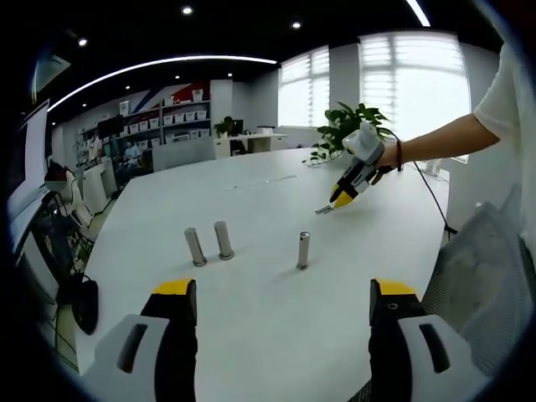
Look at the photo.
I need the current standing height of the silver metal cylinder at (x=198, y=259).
6.4 centimeters
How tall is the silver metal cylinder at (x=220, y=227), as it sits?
6.4 centimeters
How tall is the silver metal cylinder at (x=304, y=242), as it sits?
6.2 centimeters
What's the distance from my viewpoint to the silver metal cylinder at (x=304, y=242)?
24.2 centimeters
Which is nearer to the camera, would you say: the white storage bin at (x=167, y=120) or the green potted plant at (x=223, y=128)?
The green potted plant
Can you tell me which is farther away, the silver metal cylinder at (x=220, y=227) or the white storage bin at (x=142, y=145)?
The white storage bin
